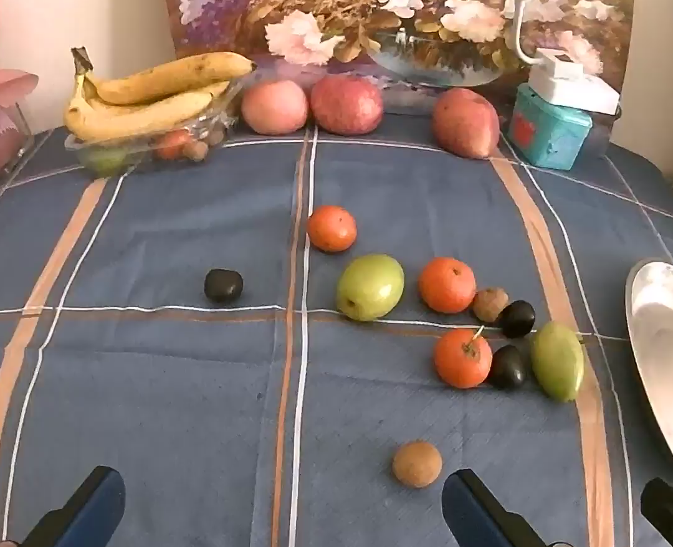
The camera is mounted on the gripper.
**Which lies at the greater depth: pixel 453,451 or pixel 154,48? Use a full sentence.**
Of the two, pixel 453,451 and pixel 154,48, the farther is pixel 154,48.

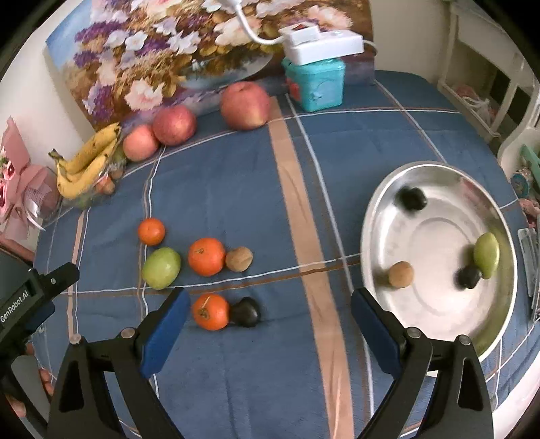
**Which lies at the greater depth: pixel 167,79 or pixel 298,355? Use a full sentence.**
Of the two, pixel 167,79 and pixel 298,355, the farther is pixel 167,79.

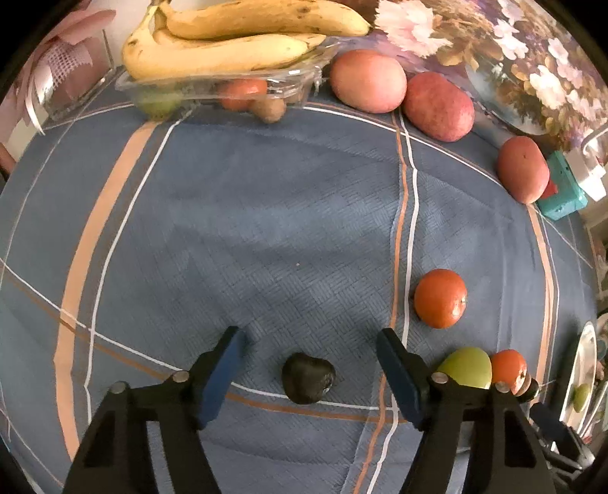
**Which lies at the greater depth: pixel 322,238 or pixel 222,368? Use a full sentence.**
Of the two, pixel 322,238 and pixel 222,368, the farther is pixel 322,238.

